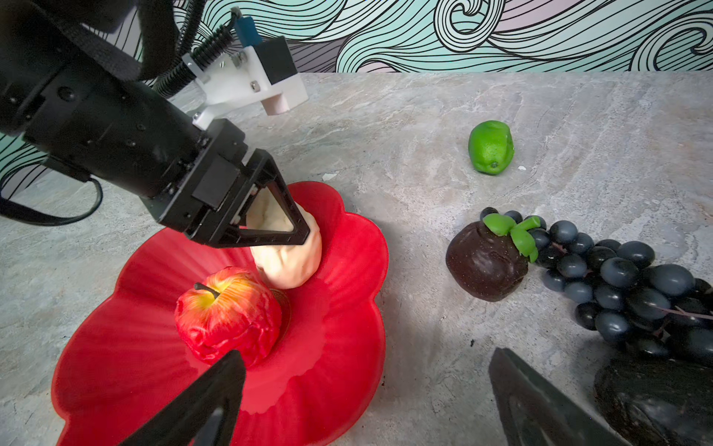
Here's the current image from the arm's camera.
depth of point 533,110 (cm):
37.4
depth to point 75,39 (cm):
11.0
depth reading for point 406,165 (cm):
34.0
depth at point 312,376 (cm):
19.5
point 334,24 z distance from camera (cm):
52.7
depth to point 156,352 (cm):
21.6
